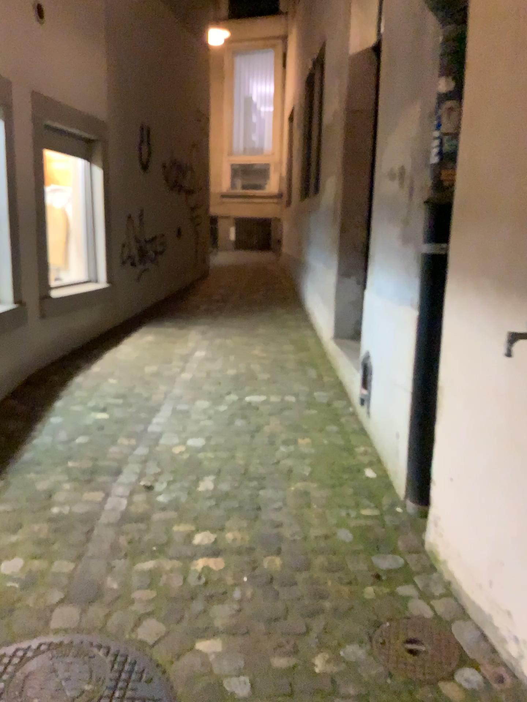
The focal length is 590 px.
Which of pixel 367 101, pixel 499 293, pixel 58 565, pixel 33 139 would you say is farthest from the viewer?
pixel 367 101

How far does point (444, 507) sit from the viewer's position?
200cm

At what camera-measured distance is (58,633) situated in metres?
1.75

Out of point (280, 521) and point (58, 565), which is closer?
point (58, 565)

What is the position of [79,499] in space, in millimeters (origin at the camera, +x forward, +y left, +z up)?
(2434, 753, -642)

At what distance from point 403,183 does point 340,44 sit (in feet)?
9.46

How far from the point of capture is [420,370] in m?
2.38

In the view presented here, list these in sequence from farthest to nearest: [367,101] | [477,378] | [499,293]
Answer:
1. [367,101]
2. [477,378]
3. [499,293]

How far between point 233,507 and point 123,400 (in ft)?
4.39

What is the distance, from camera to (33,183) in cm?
362

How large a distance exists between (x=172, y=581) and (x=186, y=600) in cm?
11

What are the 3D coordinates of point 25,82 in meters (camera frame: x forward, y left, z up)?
(3.48, 1.40, 1.54)

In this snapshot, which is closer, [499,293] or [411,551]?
[499,293]

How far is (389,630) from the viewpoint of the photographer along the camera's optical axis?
178 cm

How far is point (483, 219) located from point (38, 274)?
116 inches

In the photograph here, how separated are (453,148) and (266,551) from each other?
5.12 feet

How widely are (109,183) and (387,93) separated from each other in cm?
275

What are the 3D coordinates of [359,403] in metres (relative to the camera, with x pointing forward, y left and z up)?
(3.41, -0.56, -0.35)

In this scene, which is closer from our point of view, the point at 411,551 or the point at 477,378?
the point at 477,378

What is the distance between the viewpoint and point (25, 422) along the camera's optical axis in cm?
315

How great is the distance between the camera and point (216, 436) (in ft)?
10.0

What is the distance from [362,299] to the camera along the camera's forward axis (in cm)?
416

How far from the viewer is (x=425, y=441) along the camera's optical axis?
2371 mm
